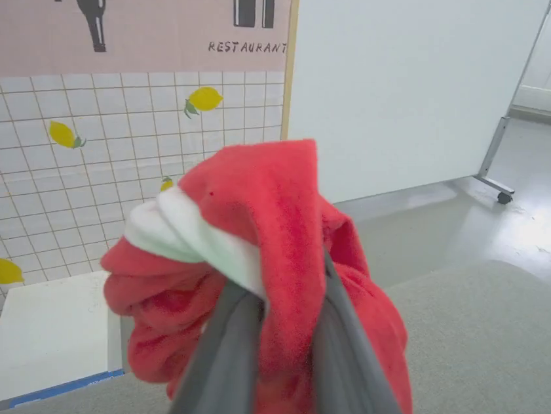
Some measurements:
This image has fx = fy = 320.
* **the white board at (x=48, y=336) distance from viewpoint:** 0.636 metres
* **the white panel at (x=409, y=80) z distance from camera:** 1.098 metres
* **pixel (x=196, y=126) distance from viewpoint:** 0.703 metres
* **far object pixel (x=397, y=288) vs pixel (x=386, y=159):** Pixel (x=386, y=159)
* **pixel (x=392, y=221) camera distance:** 1.333 metres
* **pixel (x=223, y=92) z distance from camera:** 0.691 metres
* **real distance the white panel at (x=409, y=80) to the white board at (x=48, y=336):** 1.243 metres
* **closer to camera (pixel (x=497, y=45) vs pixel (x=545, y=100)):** Pixel (x=497, y=45)
